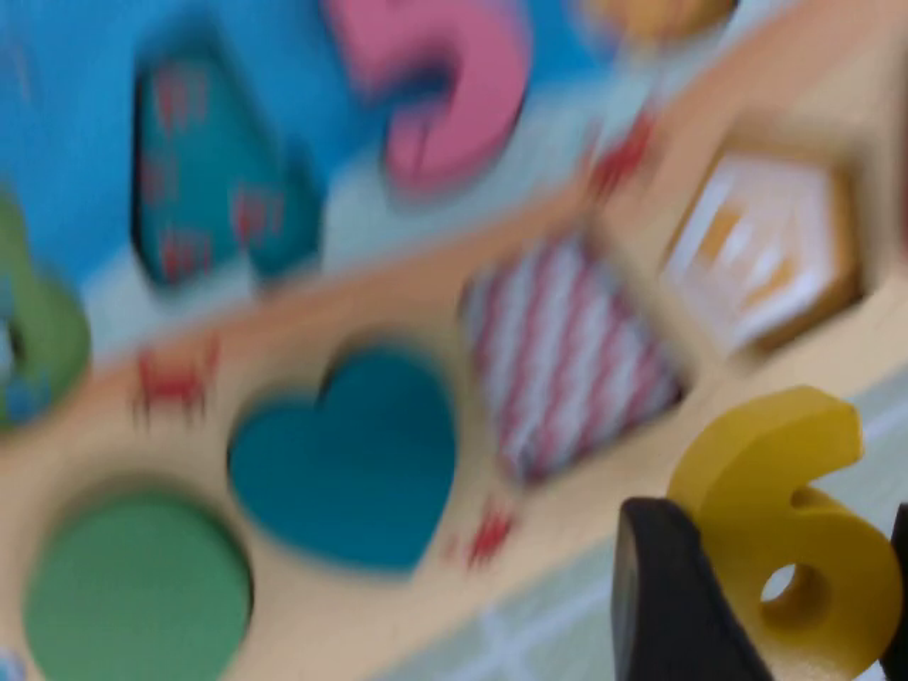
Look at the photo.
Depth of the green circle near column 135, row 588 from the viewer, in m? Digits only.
0.154
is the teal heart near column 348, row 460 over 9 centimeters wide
no
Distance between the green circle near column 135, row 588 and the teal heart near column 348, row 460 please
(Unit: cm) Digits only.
4.3
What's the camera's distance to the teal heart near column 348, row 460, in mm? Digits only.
159
